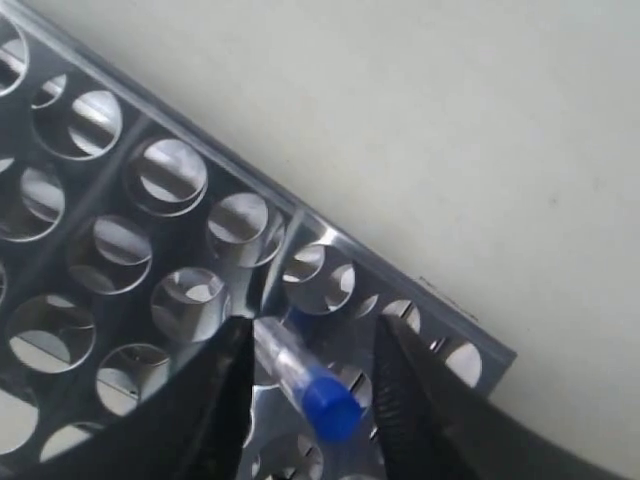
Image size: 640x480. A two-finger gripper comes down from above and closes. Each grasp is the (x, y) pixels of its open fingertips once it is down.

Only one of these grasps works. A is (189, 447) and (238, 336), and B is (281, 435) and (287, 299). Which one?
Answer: B

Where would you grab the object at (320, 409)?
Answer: [[286, 421], [317, 308]]

